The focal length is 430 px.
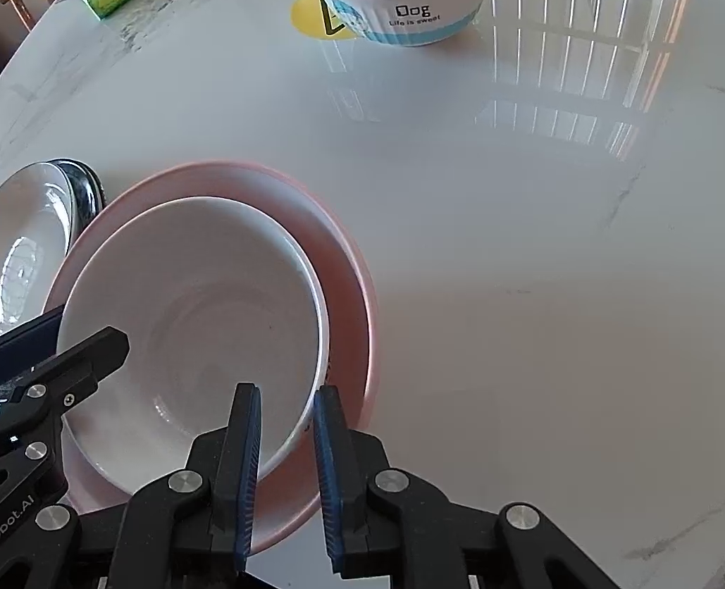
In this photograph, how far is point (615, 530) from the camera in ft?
0.511

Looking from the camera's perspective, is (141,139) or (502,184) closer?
(502,184)

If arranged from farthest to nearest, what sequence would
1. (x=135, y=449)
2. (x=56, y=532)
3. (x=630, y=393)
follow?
(x=630, y=393) → (x=135, y=449) → (x=56, y=532)

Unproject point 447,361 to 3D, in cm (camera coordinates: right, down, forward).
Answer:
(4.0, 3.0, 19.7)

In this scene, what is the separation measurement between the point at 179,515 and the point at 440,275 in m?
0.167

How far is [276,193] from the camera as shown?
15.3 cm

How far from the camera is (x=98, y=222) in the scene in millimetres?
161

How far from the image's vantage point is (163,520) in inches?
2.45

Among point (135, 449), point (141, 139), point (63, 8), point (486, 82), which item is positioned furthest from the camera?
point (63, 8)

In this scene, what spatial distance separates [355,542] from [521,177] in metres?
0.198

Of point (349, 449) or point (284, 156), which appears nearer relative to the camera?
point (349, 449)

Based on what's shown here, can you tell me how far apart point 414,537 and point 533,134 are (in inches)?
8.60

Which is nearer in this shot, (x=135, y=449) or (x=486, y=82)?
(x=135, y=449)

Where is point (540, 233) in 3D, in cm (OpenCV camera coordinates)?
(9.0, -2.9, 20.4)

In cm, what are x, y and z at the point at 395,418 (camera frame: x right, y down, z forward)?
(1.6, 5.6, 19.4)

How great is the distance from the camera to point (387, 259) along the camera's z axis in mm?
217

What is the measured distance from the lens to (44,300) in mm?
248

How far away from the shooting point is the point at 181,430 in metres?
0.160

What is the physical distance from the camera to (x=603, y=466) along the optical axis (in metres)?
0.167

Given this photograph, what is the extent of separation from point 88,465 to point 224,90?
0.263 m

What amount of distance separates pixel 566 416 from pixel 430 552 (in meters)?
0.142

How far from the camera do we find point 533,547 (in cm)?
6.4

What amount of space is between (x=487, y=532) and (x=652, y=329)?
0.528 feet
